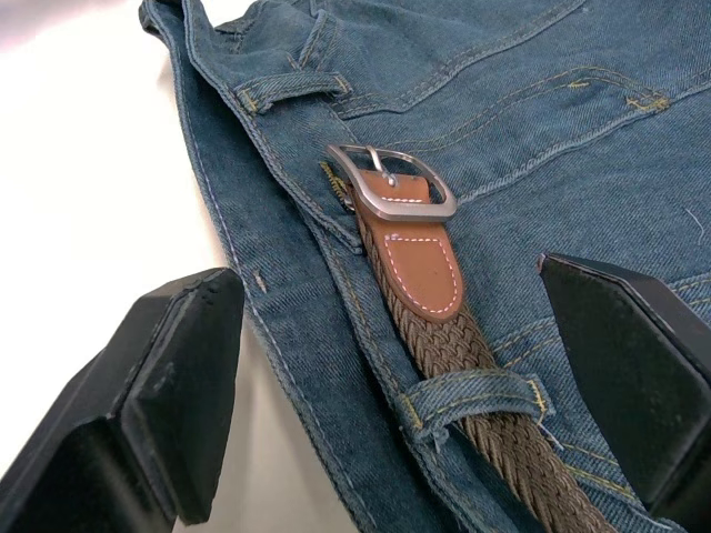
Q1. For this photo, is the spot at pixel (442, 151) or the spot at pixel (448, 379) closer to the camera? Return JSON.
A1. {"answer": "spot at pixel (448, 379)"}

Q2. Can you tell how far the spot at pixel (640, 77) is from the camera in inches? Return JSON.
A2. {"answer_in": 7.6}

Q3. If I'm looking through this camera, how far away is the spot at pixel (268, 199) in inches? Return JSON.
A3. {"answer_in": 6.1}

Q4. Which is the closer of the two, the spot at pixel (453, 204) or the spot at pixel (606, 116)? Return JSON.
A4. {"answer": "spot at pixel (453, 204)"}

Q5. Camera distance of the spot at pixel (257, 134) in inches? Return JSON.
A5. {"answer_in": 6.1}

Q6. How far do you reckon the spot at pixel (453, 204) is from the spot at pixel (606, 116) in inches? Return JSON.
A6. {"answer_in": 3.6}

